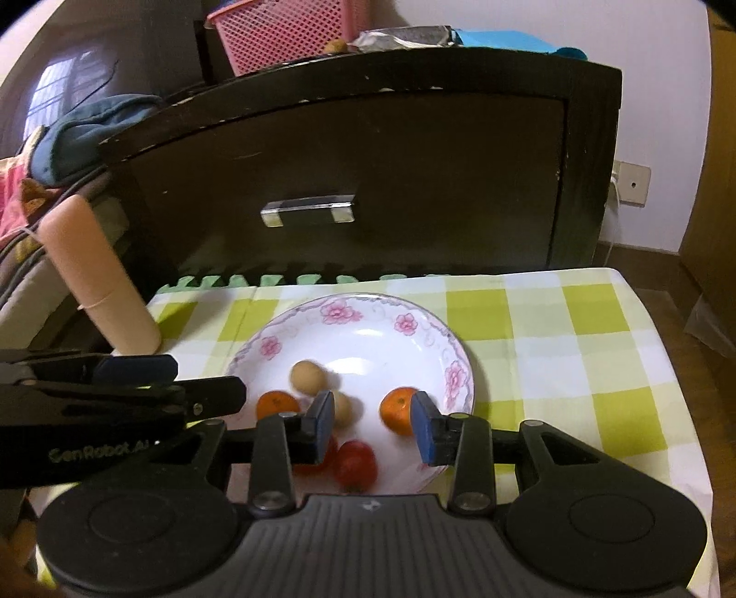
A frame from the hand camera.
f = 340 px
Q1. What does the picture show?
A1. A black gripper reaches over a flower-patterned plate of small round fruits on a checked cloth, with a dark wooden panel behind.

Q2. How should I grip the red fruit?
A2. Gently, without squeezing it.

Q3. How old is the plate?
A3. I can't tell the plate's age from the photo.

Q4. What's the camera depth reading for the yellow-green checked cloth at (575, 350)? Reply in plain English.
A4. The estimated depth of the yellow-green checked cloth at (575, 350) from the camera is 0.240m.

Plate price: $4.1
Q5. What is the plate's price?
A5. $4.1

